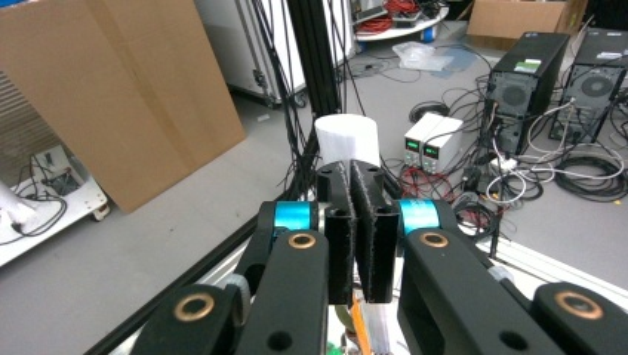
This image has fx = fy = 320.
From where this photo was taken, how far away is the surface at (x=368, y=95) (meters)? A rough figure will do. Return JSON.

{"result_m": 1.96}

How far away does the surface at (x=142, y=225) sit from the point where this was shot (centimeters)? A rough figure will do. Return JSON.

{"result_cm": 145}

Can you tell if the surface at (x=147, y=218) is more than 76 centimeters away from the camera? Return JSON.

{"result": true}

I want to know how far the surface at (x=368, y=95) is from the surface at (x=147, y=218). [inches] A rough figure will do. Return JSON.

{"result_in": 54}

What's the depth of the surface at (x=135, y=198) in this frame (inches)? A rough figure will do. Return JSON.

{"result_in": 60}

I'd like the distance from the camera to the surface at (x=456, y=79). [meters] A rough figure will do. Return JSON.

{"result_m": 1.90}

